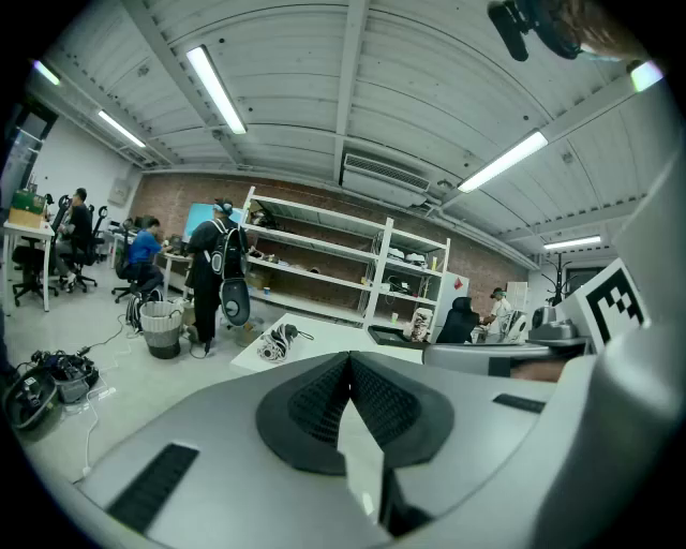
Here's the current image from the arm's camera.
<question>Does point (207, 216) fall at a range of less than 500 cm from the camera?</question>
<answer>yes</answer>
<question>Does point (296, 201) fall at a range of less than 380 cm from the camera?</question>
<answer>yes</answer>
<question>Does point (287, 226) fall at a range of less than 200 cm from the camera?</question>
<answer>no</answer>
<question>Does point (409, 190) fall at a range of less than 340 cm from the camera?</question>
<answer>yes</answer>
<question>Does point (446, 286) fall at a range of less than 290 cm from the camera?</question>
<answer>yes</answer>
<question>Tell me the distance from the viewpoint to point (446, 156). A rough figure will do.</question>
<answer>163 cm</answer>
